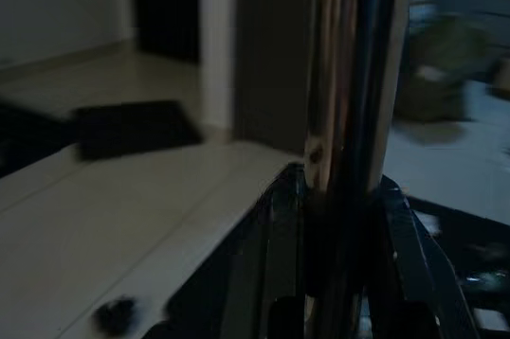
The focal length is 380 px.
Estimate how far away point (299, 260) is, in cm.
6.9
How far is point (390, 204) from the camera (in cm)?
8.3
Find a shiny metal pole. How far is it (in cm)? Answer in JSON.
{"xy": [373, 25], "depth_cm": 6.5}
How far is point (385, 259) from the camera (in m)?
0.07
